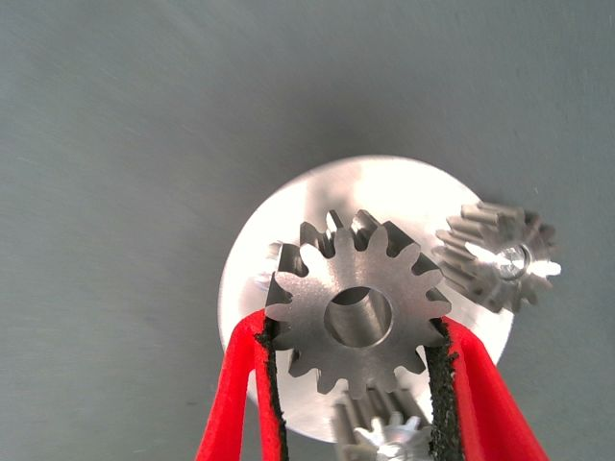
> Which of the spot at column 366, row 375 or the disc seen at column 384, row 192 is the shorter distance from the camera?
The spot at column 366, row 375
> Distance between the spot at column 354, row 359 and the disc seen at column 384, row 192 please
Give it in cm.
8.5 cm
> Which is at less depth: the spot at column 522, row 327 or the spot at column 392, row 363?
The spot at column 392, row 363
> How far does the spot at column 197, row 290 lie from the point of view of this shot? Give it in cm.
16.2 cm
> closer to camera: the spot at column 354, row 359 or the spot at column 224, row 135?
The spot at column 354, row 359
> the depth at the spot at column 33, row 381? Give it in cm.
15.9 cm
